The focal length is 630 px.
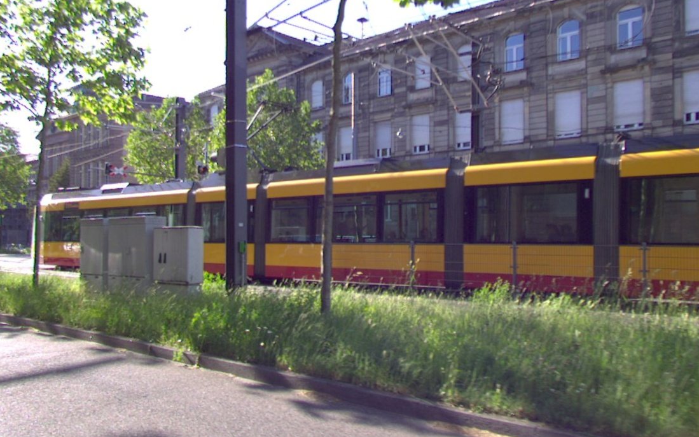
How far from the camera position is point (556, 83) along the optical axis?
124 feet

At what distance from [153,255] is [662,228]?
9.87 m

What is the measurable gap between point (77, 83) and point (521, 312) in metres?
11.3

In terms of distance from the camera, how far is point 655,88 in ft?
112

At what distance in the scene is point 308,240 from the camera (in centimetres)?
1749

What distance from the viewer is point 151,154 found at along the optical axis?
4995 centimetres

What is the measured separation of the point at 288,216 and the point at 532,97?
2518 centimetres

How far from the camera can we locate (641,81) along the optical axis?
34700 mm

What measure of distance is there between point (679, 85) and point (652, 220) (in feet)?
82.8

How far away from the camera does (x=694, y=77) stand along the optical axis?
108 feet

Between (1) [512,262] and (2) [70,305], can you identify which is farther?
(1) [512,262]

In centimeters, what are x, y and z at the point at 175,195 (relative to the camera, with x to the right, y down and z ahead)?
(-594, -76, 2160)

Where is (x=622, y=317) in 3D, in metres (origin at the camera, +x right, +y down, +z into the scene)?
(2.83, 1.00, 6.58)

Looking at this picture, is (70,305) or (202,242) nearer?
(70,305)

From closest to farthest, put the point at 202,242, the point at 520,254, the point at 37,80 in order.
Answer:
the point at 202,242 < the point at 520,254 < the point at 37,80

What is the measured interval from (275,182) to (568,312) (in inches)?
496

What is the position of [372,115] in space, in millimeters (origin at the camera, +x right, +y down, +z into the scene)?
(1719, -7418, 47178)

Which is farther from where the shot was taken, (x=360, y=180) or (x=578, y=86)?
(x=578, y=86)

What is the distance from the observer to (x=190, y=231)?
12.0 metres

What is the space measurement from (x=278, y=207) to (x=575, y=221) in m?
8.56

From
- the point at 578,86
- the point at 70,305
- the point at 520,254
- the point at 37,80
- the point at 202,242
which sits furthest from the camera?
the point at 578,86

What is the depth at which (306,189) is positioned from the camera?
58.2ft

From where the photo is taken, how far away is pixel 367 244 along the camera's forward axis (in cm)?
1618
